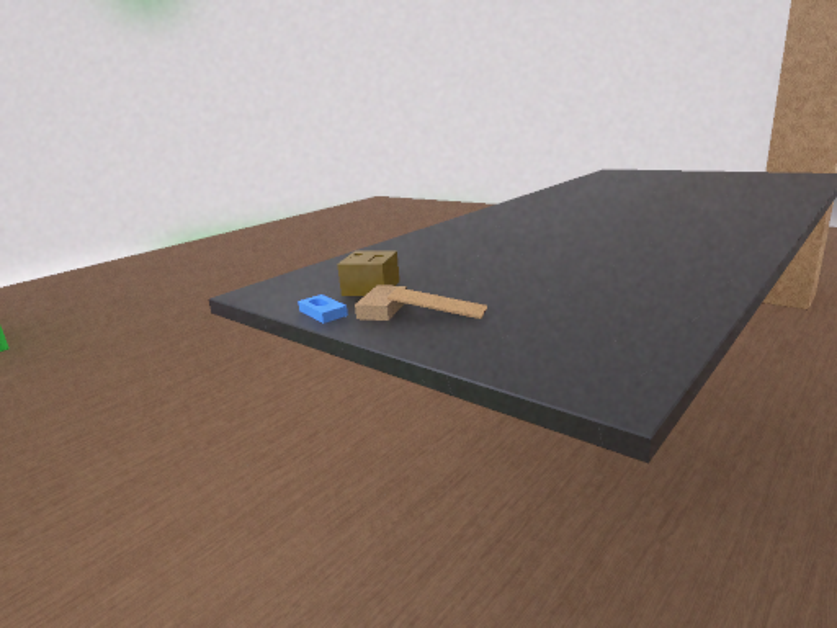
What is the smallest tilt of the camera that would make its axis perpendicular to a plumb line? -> 21 degrees
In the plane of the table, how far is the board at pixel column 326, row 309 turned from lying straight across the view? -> 52 degrees
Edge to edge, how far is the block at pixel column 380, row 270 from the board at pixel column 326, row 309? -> 43 millimeters
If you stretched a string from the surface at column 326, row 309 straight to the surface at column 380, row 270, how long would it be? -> 123 millimeters
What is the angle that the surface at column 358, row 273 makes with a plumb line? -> 0 degrees
